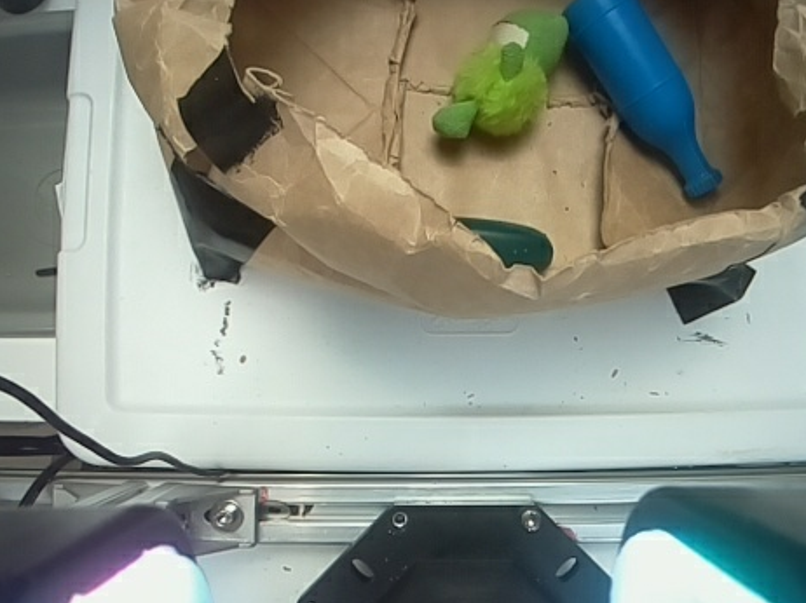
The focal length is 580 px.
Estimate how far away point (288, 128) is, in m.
0.162
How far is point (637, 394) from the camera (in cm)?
27.4
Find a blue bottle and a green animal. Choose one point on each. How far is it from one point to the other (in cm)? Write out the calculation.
Blue bottle: pixel (614, 35), depth ~ 25.6 cm
Green animal: pixel (498, 91), depth ~ 25.5 cm
Offset in the image plane ~ 6.2 cm
Depth offset = 25.6 - 25.5 = 0.1 cm
Straight-line distance = sqrt(offset in the image plane**2 + depth offset**2) = sqrt(6.2**2 + 0.1**2) = 6.2 cm
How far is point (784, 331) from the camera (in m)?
0.274
